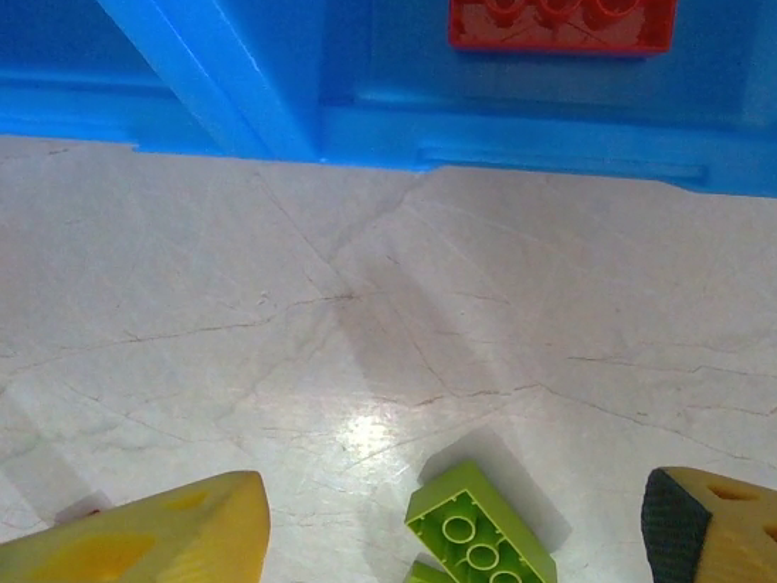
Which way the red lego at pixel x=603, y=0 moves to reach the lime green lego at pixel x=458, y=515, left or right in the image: left.
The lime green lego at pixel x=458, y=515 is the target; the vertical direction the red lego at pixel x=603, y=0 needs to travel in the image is down.
